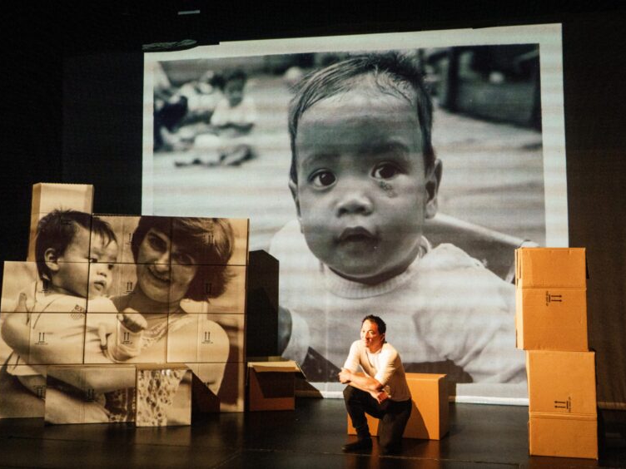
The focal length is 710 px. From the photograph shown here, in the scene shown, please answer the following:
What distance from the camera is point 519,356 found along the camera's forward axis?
19.1 ft

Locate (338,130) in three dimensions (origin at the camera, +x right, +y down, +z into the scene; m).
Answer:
(0.22, -0.91, 6.19)

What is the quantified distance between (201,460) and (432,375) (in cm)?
172

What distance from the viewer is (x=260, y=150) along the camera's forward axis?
634 centimetres

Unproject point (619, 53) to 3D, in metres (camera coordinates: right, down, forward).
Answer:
(2.51, -1.48, 5.82)

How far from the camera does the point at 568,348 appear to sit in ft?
13.5

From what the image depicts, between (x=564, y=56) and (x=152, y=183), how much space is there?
12.2 feet

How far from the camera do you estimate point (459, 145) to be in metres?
6.03

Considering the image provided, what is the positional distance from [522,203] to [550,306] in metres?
1.89

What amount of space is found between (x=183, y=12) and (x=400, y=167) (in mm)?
2332

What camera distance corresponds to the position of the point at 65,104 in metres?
6.54

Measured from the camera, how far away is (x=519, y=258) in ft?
14.0

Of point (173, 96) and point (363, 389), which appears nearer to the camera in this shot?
point (363, 389)

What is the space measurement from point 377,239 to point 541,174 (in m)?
1.45

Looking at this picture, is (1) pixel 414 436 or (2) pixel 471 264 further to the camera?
(2) pixel 471 264

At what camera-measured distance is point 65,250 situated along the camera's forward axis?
17.0 ft

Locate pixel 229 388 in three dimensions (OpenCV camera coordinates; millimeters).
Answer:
(-629, 1161, 5327)

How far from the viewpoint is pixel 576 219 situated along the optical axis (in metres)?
5.79

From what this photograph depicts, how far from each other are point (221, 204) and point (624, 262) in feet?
11.2

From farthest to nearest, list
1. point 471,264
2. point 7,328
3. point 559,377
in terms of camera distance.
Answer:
point 471,264
point 7,328
point 559,377

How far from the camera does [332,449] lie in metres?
4.14

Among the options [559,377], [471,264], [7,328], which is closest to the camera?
[559,377]

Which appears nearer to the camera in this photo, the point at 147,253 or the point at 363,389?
the point at 363,389
